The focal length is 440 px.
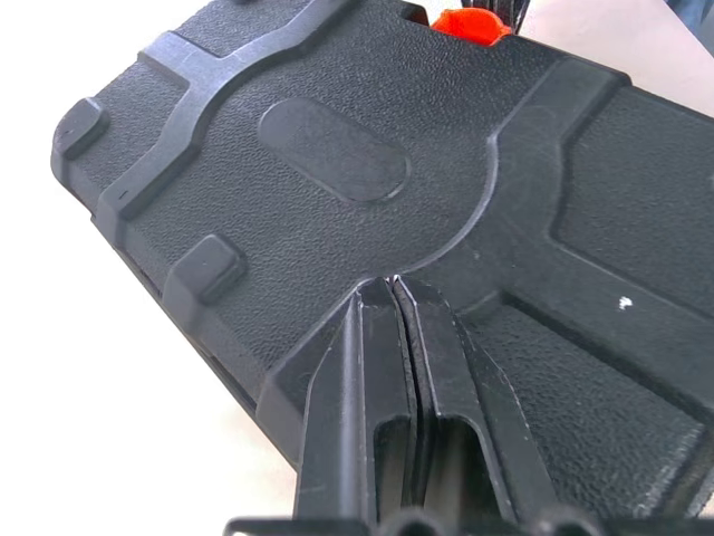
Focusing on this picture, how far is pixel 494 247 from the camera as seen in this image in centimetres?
10.6

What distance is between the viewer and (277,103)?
14.8cm

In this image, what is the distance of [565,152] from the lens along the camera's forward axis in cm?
11.4

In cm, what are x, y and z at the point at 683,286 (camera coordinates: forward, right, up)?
(9.5, 7.1, -0.3)

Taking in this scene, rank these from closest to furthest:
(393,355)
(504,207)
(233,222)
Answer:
(393,355), (504,207), (233,222)

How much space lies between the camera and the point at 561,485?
82 mm

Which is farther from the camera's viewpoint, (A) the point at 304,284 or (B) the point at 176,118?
(B) the point at 176,118

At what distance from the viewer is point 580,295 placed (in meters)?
0.097

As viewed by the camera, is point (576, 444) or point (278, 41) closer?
point (576, 444)

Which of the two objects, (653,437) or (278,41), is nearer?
(653,437)

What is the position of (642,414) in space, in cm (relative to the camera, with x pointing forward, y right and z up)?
(8.5, 5.5, -2.8)

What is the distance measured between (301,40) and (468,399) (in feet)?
0.460

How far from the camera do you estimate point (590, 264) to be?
0.100m

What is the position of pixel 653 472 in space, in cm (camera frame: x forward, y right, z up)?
(8.0, 5.5, -3.7)

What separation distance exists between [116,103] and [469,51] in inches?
5.36

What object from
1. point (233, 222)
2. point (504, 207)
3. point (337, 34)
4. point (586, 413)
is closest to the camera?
point (586, 413)

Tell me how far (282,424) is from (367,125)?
0.089 metres

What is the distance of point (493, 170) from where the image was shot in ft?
0.381

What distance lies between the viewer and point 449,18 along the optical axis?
0.148 meters

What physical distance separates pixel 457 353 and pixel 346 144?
0.085 m

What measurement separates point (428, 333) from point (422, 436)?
16 mm

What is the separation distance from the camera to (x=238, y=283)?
0.401ft

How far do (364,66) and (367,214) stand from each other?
0.058 meters
